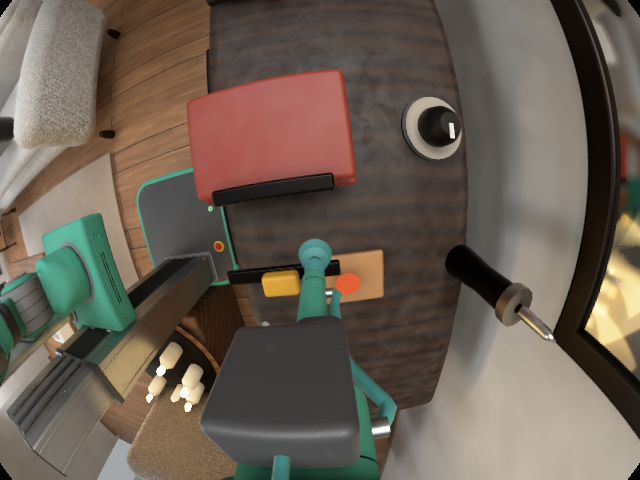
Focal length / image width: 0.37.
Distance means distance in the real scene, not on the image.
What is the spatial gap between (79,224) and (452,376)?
1.337 meters

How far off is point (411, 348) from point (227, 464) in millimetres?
799

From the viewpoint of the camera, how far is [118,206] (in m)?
1.136

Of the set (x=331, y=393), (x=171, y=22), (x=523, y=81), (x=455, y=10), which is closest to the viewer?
(x=331, y=393)

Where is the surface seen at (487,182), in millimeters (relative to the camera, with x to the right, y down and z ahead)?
(469, -161, 529)

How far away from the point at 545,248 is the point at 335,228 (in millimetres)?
463

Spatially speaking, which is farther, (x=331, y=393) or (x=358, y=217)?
(x=358, y=217)

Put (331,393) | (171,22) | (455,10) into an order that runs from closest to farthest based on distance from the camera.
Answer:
1. (331,393)
2. (455,10)
3. (171,22)

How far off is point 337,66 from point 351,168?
0.679 ft

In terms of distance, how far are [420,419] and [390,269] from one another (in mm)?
1373

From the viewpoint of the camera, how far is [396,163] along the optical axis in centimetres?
37.3

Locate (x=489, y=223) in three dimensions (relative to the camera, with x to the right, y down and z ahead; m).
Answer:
(0.483, -0.047, 0.548)

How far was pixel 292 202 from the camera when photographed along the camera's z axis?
15.48 inches

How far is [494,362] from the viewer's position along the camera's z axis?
508 millimetres

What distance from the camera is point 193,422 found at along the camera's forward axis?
0.706m

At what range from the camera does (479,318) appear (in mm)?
616

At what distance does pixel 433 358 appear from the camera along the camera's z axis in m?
0.513

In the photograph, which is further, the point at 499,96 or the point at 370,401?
the point at 370,401

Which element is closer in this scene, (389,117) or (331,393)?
(331,393)

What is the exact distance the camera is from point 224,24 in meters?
0.284

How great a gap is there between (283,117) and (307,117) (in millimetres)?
30

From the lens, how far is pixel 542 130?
0.941 ft

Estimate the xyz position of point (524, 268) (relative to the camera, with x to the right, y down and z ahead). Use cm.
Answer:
(49.2, 6.9, 41.2)
